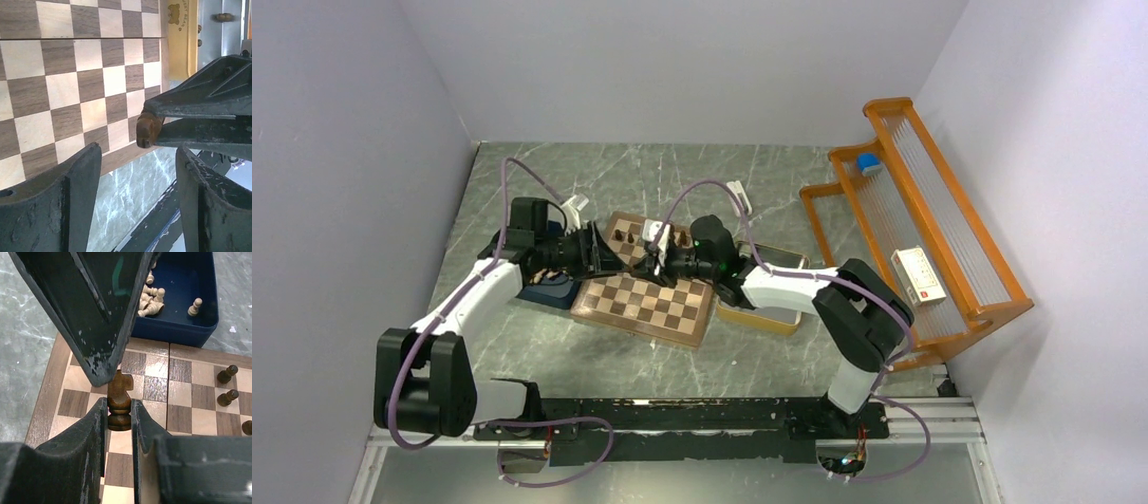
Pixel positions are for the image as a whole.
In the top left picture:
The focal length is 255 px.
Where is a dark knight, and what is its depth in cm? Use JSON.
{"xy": [148, 130], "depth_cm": 14.6}
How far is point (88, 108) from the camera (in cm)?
24.9
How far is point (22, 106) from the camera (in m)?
0.20
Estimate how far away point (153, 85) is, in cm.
31.9
